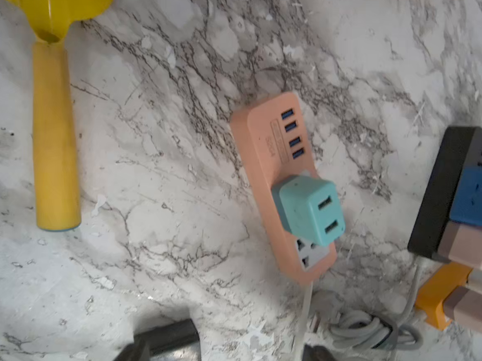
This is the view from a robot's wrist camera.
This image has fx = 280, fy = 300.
Prompt: Do you know how wide the teal plug is? Use metres.
Response: 0.046 m

Prompt: Which object, the socket near (466, 143) or the teal plug, has more distance to the camera?
Response: the socket

